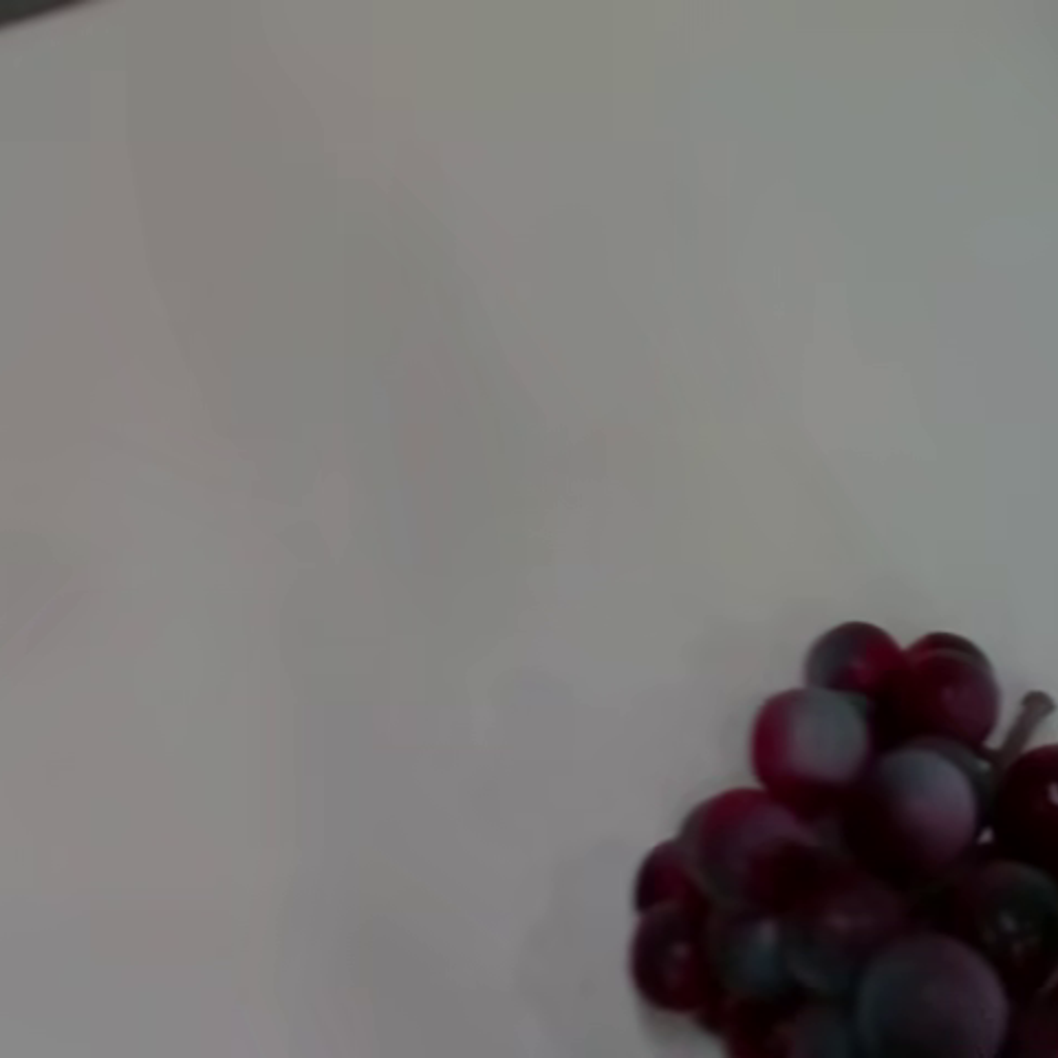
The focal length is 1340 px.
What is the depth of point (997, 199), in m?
0.335
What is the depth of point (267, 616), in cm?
30.0
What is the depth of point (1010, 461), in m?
0.300
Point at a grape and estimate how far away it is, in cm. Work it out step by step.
Pixel: (810, 732)
Edges: (811, 691), (811, 812)
Apparent size = 812 - 691 = 121 px
Real size ≈ 2.1 cm
Distance = focal length × real size / apparent size = 1340 × 2.1 / 121 = 23.3 cm
